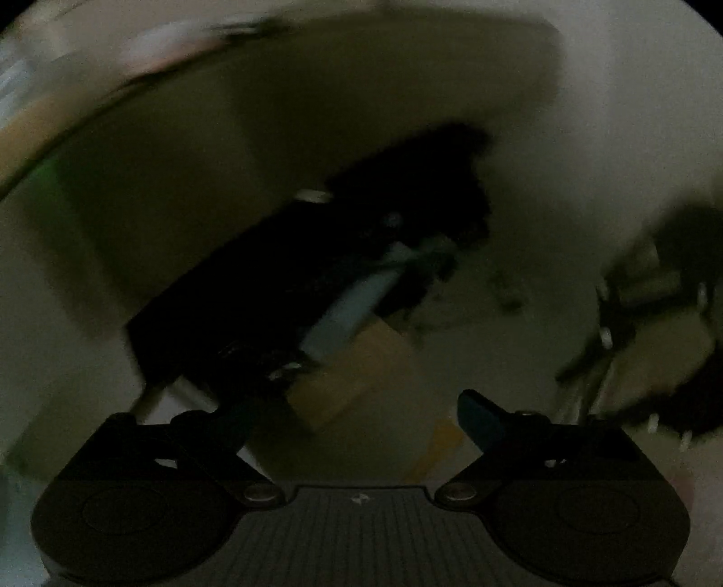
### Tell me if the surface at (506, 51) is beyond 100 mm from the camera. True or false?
True.

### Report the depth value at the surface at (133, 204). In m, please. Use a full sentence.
Looking through the camera, the surface at (133, 204) is about 0.089 m away.

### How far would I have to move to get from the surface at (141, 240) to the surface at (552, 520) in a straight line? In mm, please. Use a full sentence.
Measured in 3D, the distance from the surface at (141, 240) to the surface at (552, 520) is 142 mm.

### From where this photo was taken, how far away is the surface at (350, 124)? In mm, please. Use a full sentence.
The surface at (350, 124) lies at roughly 137 mm from the camera.

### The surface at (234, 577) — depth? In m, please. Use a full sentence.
From the viewpoint of this photo, the surface at (234, 577) is 0.039 m away.

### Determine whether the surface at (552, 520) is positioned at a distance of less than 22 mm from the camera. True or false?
False.

